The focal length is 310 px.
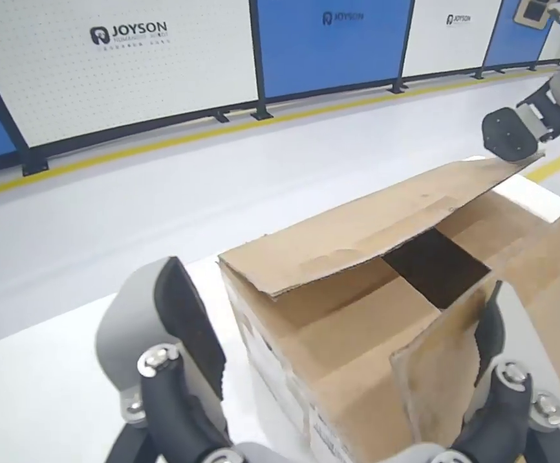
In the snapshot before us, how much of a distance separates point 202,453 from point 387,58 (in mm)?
3248

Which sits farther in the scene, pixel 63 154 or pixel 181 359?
pixel 63 154

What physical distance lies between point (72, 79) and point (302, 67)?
4.818 feet

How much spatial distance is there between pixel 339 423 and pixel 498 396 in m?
0.12

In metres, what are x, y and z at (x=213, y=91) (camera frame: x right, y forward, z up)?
(-0.439, 2.277, 0.937)

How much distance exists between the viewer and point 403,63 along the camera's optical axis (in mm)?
2850

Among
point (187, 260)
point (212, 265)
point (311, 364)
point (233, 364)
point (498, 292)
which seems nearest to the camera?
point (498, 292)

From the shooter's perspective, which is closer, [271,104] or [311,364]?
[311,364]

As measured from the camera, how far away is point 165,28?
6.456 ft

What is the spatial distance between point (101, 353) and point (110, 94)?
7.542 ft

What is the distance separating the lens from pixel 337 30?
2419mm

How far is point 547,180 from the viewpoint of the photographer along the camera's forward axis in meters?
1.84

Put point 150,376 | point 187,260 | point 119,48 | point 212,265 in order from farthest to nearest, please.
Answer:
point 119,48 > point 187,260 > point 212,265 > point 150,376

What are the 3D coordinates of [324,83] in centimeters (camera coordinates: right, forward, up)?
(36.6, 261.5, 120.3)

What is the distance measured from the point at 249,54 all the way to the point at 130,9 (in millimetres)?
711

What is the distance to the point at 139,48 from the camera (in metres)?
1.97

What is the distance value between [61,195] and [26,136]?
1.463 ft

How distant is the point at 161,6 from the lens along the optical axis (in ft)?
6.24

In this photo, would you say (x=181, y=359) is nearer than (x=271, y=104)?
Yes

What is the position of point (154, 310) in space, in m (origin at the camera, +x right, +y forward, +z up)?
(-0.035, 0.091, -0.022)

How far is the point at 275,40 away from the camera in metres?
2.27

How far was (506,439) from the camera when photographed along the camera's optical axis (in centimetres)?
5.5

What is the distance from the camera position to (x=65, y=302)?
1.28 m
